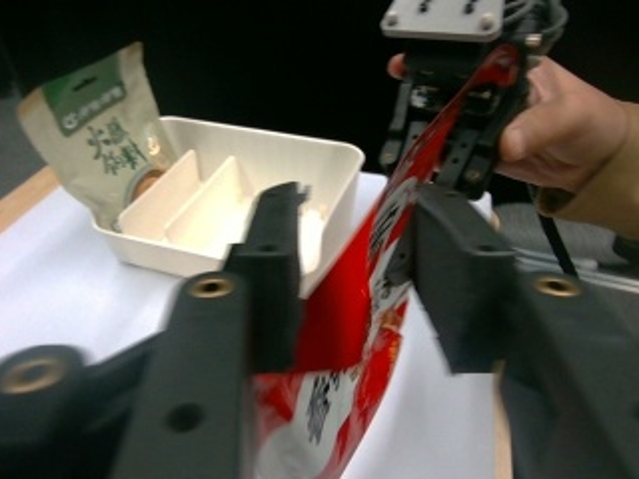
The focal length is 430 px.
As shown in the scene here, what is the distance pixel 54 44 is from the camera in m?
1.235

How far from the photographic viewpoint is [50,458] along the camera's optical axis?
0.053 meters

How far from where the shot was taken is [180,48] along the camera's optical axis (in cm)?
100.8

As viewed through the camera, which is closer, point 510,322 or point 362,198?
point 510,322

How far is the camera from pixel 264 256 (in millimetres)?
83

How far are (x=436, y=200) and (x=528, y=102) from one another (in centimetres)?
16.5

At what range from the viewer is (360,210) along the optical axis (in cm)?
48.6

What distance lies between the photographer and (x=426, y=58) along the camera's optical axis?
22.6 centimetres

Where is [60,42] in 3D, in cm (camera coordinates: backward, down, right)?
(-122.7, -55.8, -73.3)

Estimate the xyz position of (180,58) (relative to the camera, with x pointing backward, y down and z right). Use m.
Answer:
(-1.021, -0.426, -0.327)

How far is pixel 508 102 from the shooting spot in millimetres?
221

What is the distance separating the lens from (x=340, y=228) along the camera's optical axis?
1.280 feet

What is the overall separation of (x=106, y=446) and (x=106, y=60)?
38.4 cm

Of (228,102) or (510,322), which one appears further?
(228,102)

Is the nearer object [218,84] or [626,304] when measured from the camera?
[218,84]

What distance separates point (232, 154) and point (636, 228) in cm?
35.8

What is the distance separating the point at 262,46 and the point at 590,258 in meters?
1.165

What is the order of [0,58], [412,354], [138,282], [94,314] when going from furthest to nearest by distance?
1. [0,58]
2. [138,282]
3. [94,314]
4. [412,354]

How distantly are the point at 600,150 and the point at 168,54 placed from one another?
3.349ft

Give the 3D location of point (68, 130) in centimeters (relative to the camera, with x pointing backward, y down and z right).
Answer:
(-36.1, -9.1, -20.9)

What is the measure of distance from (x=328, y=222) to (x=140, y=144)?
0.217 meters

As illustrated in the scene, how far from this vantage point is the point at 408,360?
0.349 metres

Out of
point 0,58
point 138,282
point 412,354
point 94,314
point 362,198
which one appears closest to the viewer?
point 412,354
